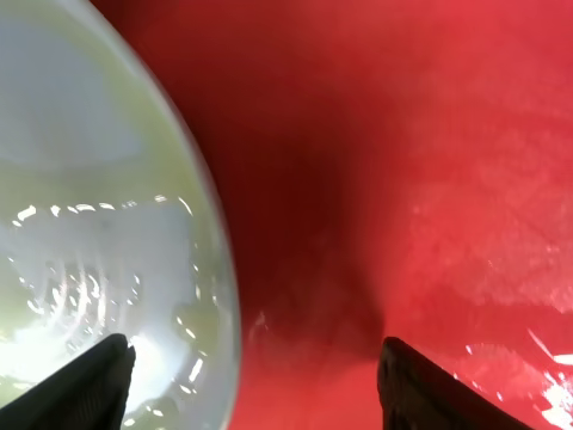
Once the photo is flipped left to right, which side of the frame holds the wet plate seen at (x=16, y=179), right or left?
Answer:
right
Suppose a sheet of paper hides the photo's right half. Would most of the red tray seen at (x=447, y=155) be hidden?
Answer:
yes
